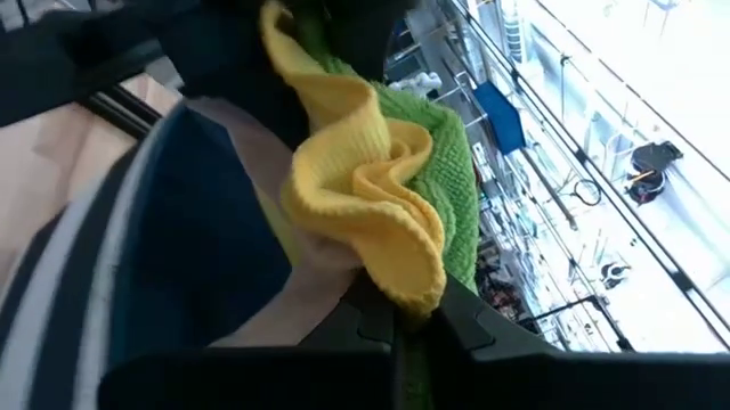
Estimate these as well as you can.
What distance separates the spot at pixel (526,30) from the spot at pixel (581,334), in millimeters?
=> Best guess: 3832 millimeters.
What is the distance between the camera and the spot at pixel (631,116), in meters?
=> Around 4.054 meters.
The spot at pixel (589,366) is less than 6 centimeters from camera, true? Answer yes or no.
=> yes
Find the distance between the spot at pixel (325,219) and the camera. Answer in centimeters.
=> 9.0 centimeters or so.
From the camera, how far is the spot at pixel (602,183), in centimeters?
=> Somewhere near 425.4 centimeters.
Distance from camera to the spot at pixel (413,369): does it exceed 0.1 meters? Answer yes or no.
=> no
